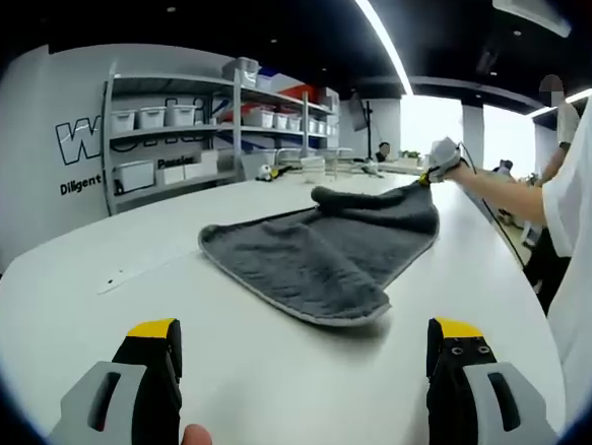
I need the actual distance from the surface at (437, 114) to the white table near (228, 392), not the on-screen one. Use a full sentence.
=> Measured in 3D, the distance from the surface at (437, 114) to the white table near (228, 392) is 6.71 metres.
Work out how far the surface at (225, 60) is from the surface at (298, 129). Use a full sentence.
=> The surface at (298, 129) lies at a distance from the surface at (225, 60) of about 1.73 metres.
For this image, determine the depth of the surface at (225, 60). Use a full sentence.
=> The surface at (225, 60) has a depth from the camera of 2.55 metres.
